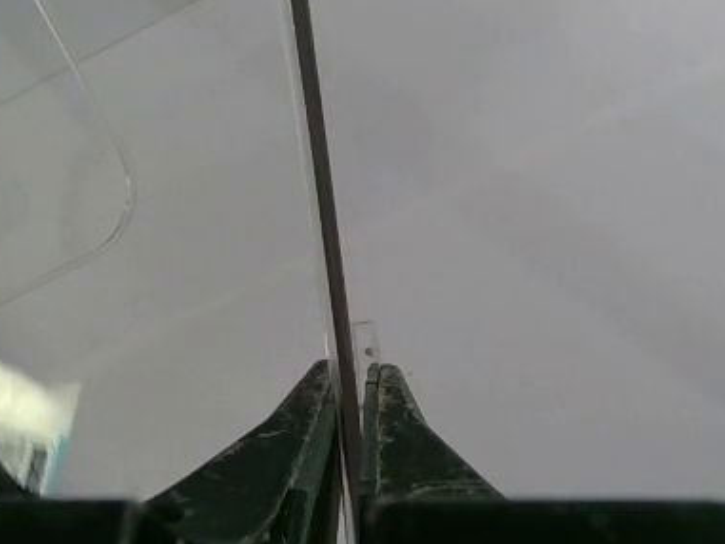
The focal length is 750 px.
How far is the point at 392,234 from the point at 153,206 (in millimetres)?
217

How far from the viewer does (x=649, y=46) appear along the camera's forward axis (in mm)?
631

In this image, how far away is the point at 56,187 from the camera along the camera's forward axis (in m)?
0.69

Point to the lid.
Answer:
[314,175]

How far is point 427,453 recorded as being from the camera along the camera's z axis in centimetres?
9.5

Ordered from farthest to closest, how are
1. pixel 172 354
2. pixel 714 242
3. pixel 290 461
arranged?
pixel 172 354 > pixel 714 242 > pixel 290 461

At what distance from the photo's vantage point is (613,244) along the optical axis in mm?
630

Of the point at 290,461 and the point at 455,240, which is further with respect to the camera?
the point at 455,240

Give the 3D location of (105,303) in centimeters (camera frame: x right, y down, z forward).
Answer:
(-23.2, 2.9, 68.1)

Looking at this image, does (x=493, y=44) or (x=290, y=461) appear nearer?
(x=290, y=461)

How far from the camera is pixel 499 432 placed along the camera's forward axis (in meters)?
0.64

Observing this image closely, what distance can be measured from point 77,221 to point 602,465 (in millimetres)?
512

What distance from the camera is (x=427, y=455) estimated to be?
94 mm

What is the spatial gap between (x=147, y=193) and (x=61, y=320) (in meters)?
0.14

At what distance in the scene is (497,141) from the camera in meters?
0.64

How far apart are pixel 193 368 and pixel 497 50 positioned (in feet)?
1.27

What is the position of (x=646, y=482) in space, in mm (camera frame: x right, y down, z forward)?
(241, 178, 620)

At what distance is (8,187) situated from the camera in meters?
0.69
